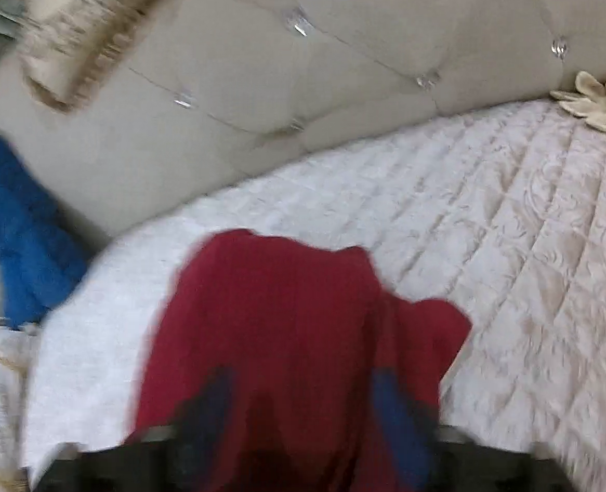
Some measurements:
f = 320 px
Q: Distance of the spot at pixel (361, 354) from the lens? Give it in centimetres. Round it. Digits only.
A: 14
Q: At what distance from the camera does the spot at pixel (176, 445) appear? Give it in centimetres. Round it. Digits only.
A: 7
Q: Check whether the distance from the camera to the spot at pixel (461, 459) exceeds 4 centimetres. Reply YES or NO.
A: YES.
Q: Estimate the distance that separates the spot at pixel (505, 355) and the spot at pixel (361, 354). Give it in centimetres. Round it. Digits only.
A: 8
